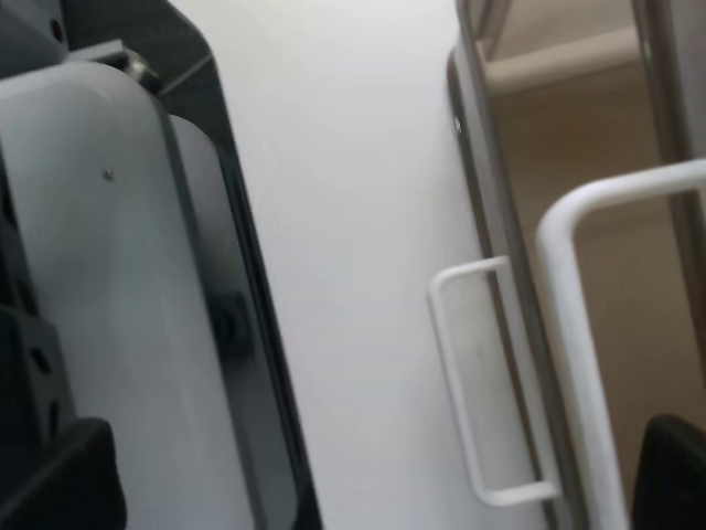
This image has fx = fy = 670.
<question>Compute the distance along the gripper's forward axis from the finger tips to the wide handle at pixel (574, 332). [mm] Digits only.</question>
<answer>8</answer>
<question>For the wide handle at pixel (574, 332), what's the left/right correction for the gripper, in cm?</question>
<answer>3.8 right</answer>
